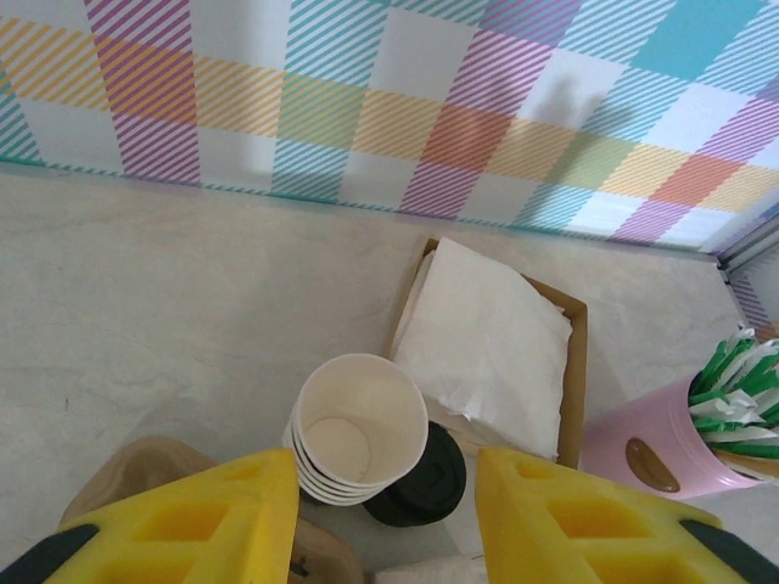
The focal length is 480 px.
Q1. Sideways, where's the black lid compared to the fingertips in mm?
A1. right 38

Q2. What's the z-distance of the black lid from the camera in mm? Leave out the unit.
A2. 410

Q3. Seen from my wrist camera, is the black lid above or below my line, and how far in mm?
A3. down 250

